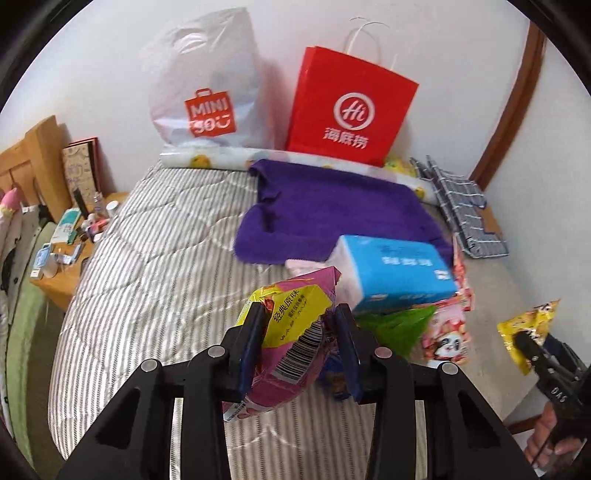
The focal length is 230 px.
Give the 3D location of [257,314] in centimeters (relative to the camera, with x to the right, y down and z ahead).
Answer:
(-1.9, 2.8, 9.9)

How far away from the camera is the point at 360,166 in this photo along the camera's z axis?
44.5 centimetres

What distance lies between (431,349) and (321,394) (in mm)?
138

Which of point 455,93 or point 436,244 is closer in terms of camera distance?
point 436,244

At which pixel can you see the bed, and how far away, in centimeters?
(147,258), 24.1 centimeters

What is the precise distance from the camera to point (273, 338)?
0.096 m

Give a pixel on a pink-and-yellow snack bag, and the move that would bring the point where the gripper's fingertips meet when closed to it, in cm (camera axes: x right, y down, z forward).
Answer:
(291, 339), offset (-0.3, 0.3, -3.8)

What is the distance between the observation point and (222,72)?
272 mm

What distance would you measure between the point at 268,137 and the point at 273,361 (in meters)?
0.439

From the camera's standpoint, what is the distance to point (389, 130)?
0.420 m

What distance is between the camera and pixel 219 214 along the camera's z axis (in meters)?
0.323

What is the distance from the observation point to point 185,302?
0.218 m

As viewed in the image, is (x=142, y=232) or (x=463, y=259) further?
(x=463, y=259)

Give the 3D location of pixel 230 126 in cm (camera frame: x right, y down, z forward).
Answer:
(-12.8, -23.1, 36.2)

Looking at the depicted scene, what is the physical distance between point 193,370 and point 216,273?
202 mm

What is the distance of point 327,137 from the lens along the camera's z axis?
438mm

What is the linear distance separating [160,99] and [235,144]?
0.184 metres

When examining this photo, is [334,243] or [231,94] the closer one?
[334,243]

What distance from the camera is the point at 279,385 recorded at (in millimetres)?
90
